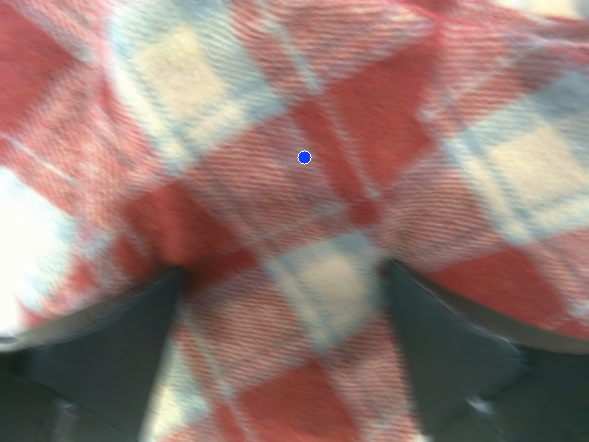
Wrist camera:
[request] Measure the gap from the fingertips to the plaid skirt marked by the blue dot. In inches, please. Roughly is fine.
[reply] 2 in
